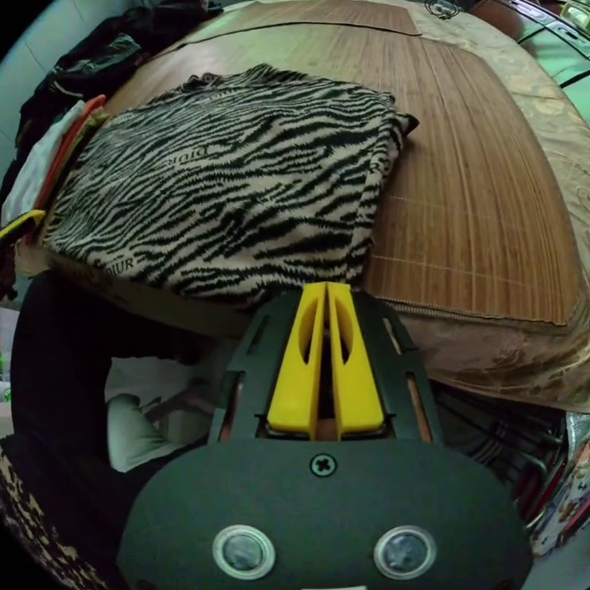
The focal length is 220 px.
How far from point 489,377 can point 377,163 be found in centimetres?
23.1

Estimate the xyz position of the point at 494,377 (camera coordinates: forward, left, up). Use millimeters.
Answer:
(140, -181, -78)

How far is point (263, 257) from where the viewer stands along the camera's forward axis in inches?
7.56

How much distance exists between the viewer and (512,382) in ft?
0.437

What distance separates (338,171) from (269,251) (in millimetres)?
107

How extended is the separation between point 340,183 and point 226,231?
0.120 metres

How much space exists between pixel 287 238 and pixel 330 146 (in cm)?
12.9

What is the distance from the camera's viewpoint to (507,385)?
13.5 centimetres

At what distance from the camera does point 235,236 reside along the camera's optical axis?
0.203 metres

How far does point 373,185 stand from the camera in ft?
0.571

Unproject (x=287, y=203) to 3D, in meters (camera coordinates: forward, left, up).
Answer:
(0.198, 0.008, 0.086)

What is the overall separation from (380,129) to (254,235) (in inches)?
7.19

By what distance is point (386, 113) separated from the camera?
0.640 feet

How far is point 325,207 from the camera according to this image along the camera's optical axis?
190 mm

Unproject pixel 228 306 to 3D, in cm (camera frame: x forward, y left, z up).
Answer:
(19.7, 6.0, -1.1)

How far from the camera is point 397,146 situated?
0.196 meters

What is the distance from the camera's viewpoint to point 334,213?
187mm

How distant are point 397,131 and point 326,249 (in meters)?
0.174
